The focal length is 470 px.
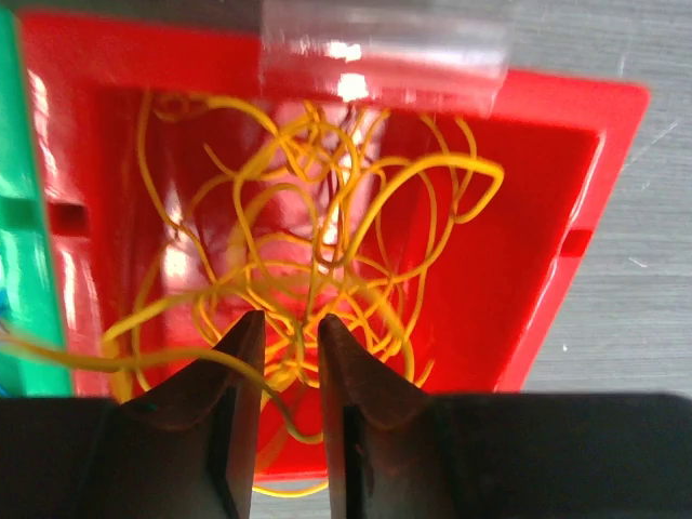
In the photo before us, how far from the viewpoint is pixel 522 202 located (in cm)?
12.2

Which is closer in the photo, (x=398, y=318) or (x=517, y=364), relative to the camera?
(x=517, y=364)

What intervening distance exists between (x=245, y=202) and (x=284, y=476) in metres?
0.110

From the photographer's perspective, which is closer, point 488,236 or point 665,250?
point 488,236

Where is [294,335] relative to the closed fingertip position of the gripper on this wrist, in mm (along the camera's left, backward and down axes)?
(3, -42, 11)

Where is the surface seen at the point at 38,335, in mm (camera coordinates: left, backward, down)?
(67, -95, 17)

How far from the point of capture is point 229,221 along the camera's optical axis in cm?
16.9

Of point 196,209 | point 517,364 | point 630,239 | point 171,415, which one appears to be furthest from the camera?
point 630,239

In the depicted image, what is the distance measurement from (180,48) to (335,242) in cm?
11.1

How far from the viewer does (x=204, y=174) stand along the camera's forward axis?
15.8 cm

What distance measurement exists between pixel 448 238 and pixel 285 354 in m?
0.082

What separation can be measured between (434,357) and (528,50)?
4.39 inches

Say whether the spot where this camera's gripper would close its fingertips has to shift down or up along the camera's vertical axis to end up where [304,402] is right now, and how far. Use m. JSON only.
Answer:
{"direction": "down", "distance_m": 0.042}

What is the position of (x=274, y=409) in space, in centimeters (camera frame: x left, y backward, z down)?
(3.1, -19.4, 6.3)

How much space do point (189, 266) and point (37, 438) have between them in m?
0.142

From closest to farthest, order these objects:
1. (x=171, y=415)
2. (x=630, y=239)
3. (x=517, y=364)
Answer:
(x=171, y=415), (x=517, y=364), (x=630, y=239)

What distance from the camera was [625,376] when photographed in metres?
0.271

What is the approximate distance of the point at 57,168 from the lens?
7.9 cm

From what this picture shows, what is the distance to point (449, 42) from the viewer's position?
8.3 centimetres

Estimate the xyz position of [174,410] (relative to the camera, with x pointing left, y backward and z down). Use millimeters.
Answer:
(27, -71, 24)

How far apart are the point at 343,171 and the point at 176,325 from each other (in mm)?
91

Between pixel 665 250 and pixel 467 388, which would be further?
pixel 665 250

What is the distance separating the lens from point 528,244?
12.1cm

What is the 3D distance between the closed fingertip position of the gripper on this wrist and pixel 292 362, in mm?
51

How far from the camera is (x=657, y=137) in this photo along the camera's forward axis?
0.655 feet

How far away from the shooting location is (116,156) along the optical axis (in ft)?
0.310

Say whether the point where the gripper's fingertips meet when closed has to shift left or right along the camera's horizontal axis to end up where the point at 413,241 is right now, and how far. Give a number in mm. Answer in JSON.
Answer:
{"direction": "right", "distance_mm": 42}
